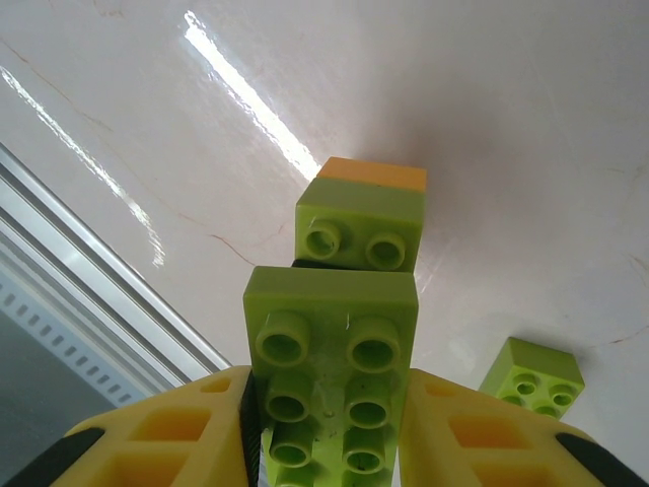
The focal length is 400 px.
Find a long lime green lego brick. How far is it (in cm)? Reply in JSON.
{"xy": [335, 346], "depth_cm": 7.5}
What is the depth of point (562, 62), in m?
0.136
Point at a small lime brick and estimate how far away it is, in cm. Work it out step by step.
Location: (360, 224)
Opposite edges: (296, 216), (421, 235)
Size in pixels = sqrt((421 - 296)^2 + (235 - 216)^2) = 126 px
Actual size: about 2.9 cm
Depth = focal length * actual size / size in pixels = 400 * 2.9 / 126 = 9.2 cm
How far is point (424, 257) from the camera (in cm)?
18.5
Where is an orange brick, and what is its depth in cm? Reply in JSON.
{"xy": [373, 174], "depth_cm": 11.8}
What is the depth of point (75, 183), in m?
0.217
